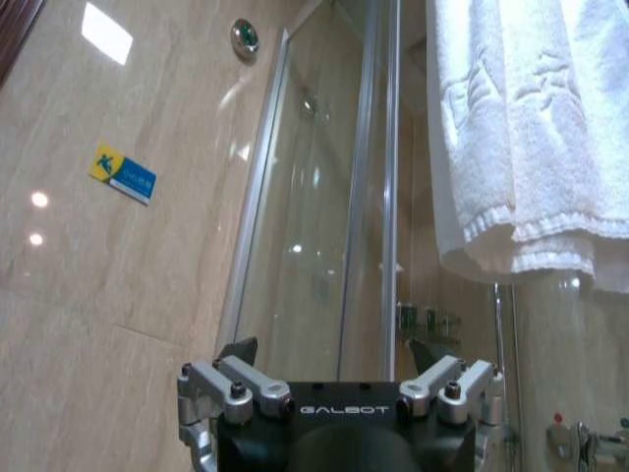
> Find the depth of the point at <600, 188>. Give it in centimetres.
38.6 centimetres.
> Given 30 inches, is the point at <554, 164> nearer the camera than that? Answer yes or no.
Yes.
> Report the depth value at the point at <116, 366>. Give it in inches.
25.5 inches.
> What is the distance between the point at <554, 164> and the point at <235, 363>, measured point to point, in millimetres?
419 millimetres.
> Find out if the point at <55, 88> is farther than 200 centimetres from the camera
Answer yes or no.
No.
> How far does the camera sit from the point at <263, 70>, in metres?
1.048 metres.
